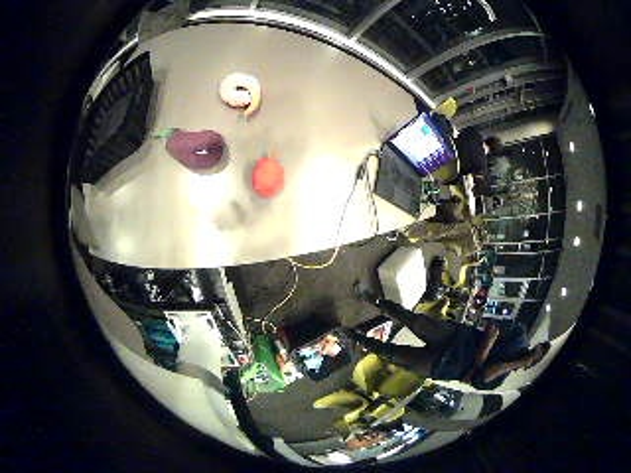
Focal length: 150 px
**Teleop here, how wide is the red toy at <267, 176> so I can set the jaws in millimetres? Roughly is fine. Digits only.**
68

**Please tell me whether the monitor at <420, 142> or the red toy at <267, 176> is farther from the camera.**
monitor

